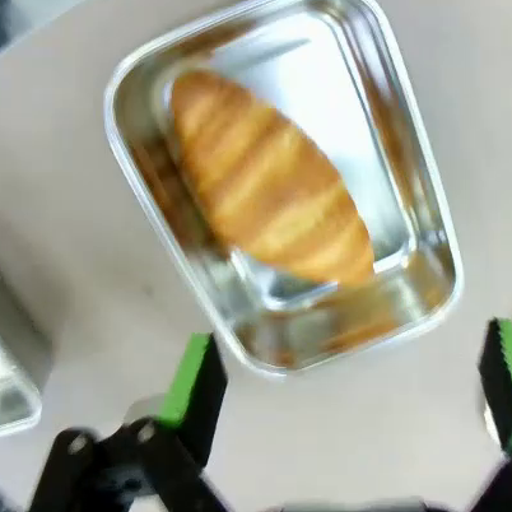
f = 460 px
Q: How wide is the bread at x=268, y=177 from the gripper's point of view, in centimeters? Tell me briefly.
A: Side to side, the width of the bread at x=268, y=177 is about 7 centimeters.
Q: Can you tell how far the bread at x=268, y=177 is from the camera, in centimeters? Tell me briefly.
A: The depth of the bread at x=268, y=177 is 21 centimeters.
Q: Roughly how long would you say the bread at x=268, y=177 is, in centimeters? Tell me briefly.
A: The actual length of the bread at x=268, y=177 is close to 13 centimeters.
